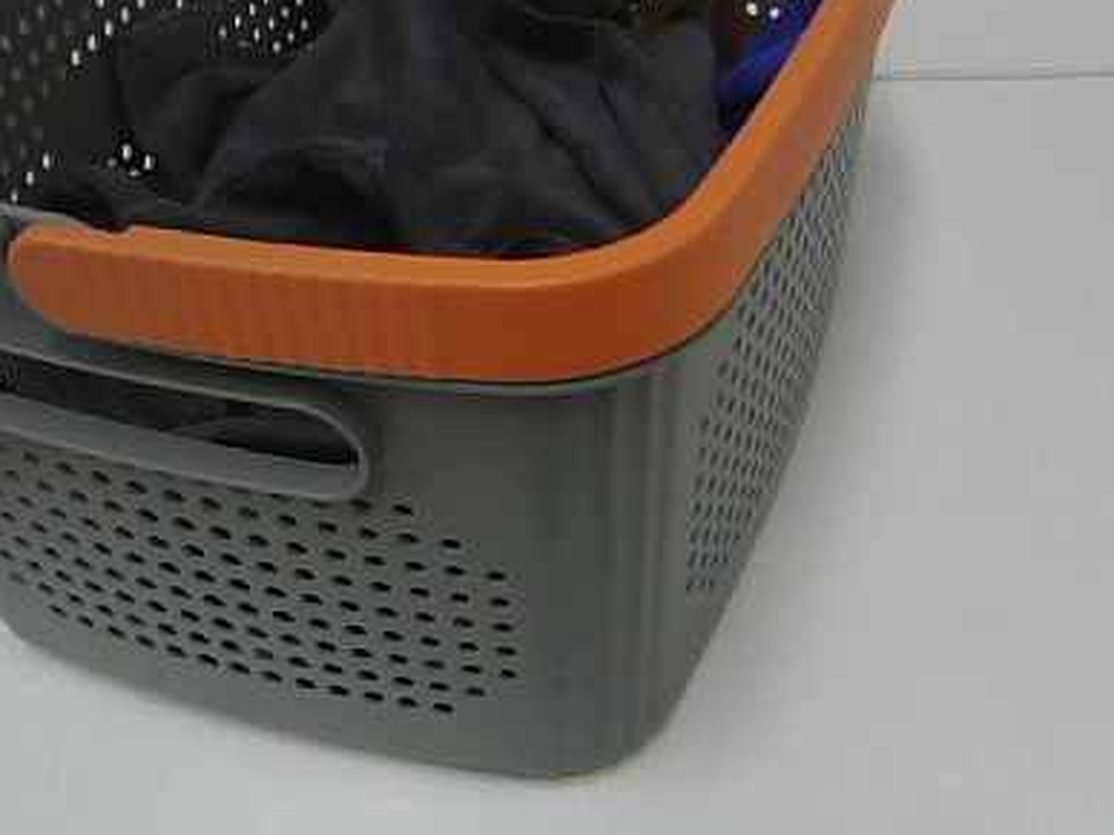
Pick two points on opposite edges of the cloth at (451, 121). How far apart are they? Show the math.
Physical size ≈ 20.9 cm
Endpoints: (127, 121), (716, 121)
Size in the image = 716 − 127 = 589 px
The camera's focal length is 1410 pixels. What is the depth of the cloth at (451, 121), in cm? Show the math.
Distance = focal length × physical size / size in the image = 1410 × 20.9 / 589 = 50.0 cm
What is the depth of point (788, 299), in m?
0.415
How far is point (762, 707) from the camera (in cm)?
44.6
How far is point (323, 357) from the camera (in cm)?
28.6
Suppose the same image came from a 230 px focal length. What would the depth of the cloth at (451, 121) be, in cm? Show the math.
Distance = focal length × physical size / size in the image = 230 × 20.9 / 589 = 8.2 cm
